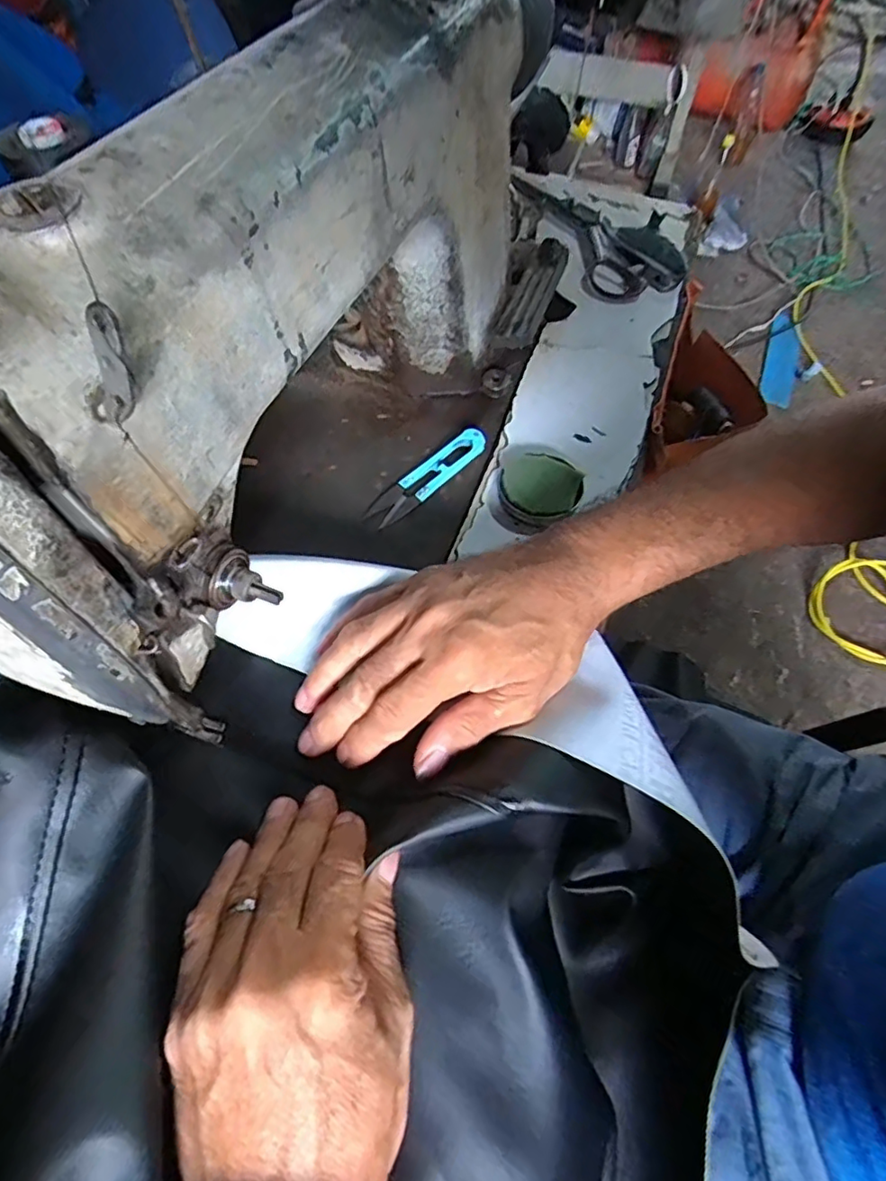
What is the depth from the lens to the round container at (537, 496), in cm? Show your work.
Edges: (495, 491), (583, 491)
Physical size parallel to the image plane ≈ 5.8 cm
Size in the image = 583 - 495 = 88 px
Focal length ≈ 590 px
Distance = focal length × physical size / size in the image = 590 × 5.8 / 88 = 38.9 cm
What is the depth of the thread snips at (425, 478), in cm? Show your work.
Edges: (368, 521), (483, 433)
Physical size parallel to the image plane ≈ 10.0 cm
Size in the image = √((483 - 368)² + (521 - 433)²) = 145 px
Distance = focal length × physical size / size in the image = 590 × 10.0 / 145 = 40.7 cm
